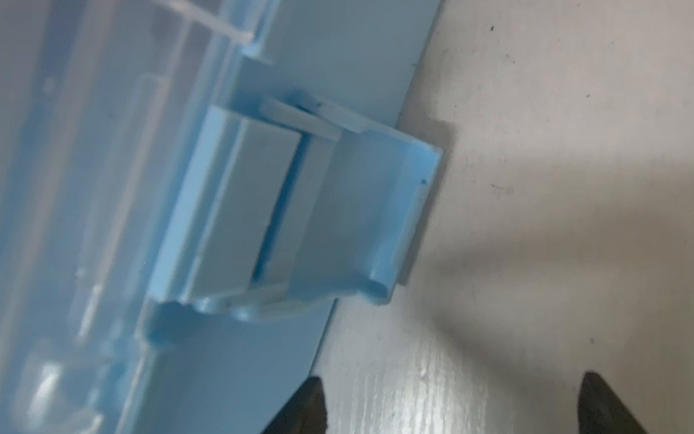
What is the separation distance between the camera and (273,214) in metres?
0.10

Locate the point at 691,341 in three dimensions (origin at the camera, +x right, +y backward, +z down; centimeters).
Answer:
(8.6, -8.7, 2.9)

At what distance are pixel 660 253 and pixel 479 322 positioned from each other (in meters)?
0.05

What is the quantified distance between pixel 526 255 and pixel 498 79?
0.166 feet

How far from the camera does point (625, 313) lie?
0.10 metres

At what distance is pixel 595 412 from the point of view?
7.9cm

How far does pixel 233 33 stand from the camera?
0.08m

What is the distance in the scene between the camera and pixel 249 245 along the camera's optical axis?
3.73 inches

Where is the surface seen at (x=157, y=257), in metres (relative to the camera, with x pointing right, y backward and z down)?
(-0.036, -0.092, 0.007)

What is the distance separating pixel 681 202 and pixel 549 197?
0.109 feet

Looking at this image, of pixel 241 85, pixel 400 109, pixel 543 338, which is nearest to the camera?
pixel 241 85

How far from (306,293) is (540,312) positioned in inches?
2.58

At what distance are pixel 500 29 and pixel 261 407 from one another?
0.436 feet

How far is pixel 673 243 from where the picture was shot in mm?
89

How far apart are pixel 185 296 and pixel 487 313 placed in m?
0.08

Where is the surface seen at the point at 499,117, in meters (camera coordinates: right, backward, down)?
(0.047, -0.114, -0.028)

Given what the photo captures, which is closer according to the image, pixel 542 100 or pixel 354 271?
pixel 542 100

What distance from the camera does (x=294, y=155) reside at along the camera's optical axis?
9.6 cm

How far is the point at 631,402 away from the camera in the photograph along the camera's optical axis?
0.309 ft

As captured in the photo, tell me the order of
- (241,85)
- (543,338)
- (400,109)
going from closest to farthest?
1. (241,85)
2. (543,338)
3. (400,109)

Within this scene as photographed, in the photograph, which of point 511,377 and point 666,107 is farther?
point 511,377

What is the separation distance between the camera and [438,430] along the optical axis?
0.401ft

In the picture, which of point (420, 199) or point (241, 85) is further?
point (420, 199)
